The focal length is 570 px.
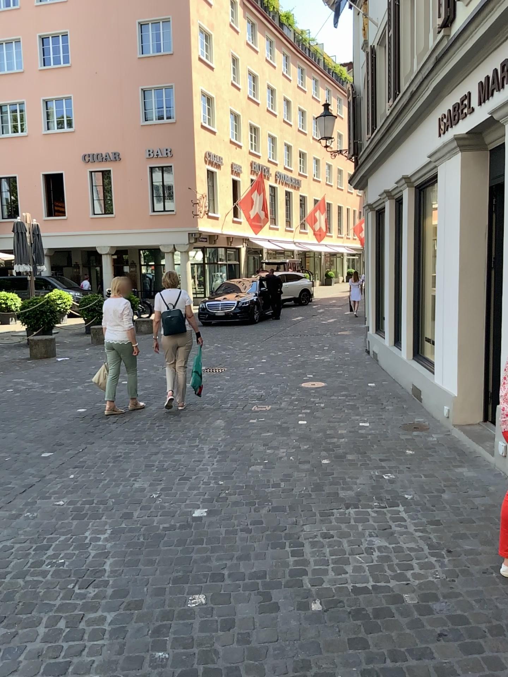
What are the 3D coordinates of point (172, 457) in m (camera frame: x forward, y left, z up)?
(4.89, 0.72, -1.05)

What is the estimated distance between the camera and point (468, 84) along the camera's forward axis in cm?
476

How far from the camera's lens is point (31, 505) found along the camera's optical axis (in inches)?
158

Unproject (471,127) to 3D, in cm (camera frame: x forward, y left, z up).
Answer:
(450, -172, 167)

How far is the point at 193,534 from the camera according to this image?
135 inches

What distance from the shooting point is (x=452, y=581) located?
2.78 metres

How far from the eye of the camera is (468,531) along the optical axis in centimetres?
330

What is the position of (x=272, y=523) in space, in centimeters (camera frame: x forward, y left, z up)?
(352, -11, -117)

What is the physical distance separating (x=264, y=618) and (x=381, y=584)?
0.62 metres

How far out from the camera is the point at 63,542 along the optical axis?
3.42 metres

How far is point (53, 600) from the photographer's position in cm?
280

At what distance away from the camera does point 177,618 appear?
261cm

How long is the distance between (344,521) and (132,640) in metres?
1.51

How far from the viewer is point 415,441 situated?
4945 mm
